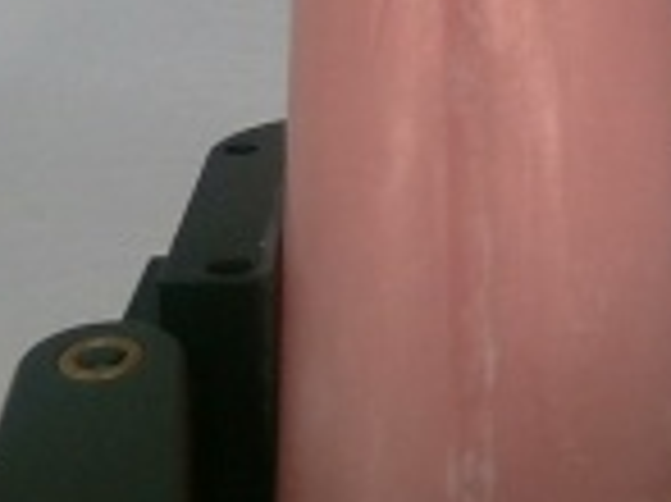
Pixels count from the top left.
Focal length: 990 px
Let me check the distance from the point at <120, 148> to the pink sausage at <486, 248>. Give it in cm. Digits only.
11.0
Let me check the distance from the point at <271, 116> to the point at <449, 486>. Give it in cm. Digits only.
11.3
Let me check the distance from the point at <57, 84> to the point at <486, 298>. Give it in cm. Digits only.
12.2
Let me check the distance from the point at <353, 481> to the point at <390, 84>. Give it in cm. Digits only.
3.0
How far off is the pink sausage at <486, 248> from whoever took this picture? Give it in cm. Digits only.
7.2
